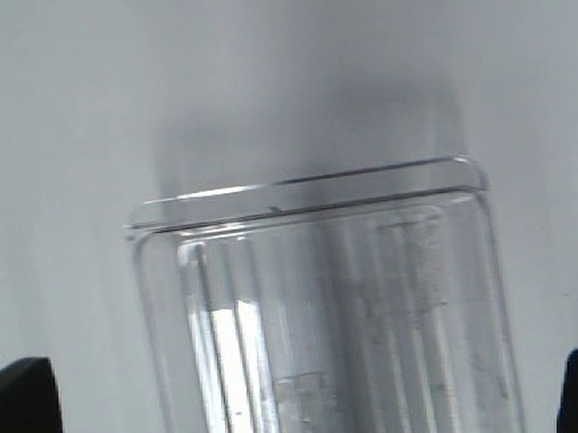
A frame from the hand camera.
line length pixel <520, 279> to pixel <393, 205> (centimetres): 6.6
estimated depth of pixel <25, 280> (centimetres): 28.9
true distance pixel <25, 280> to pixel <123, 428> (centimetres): 7.7
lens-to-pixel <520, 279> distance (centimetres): 29.1
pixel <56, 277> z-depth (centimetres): 28.9
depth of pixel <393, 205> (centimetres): 28.9
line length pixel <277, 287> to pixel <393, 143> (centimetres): 8.2
